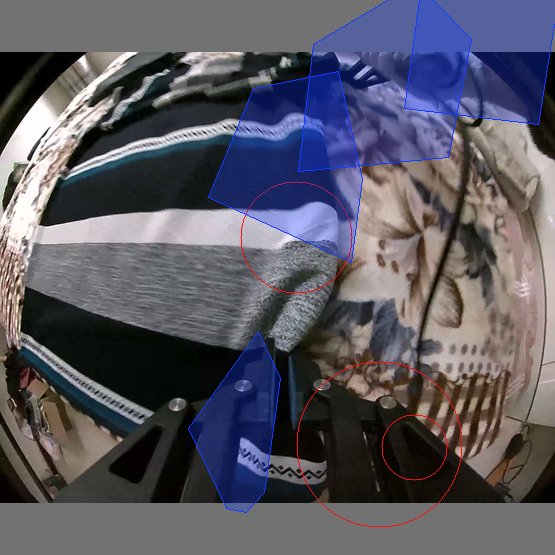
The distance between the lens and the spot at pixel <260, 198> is 14 cm.
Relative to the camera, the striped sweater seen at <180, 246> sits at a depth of 14 cm.
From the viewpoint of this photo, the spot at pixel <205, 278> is 14 cm away.
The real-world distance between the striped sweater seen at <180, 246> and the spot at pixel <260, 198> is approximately 7 cm.
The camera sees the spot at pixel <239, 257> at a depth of 14 cm.
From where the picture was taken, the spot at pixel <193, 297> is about 14 cm away.
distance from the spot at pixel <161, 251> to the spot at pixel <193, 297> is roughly 4 cm
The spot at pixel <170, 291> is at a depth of 14 cm.
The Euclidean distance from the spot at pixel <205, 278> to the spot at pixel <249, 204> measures 6 cm.
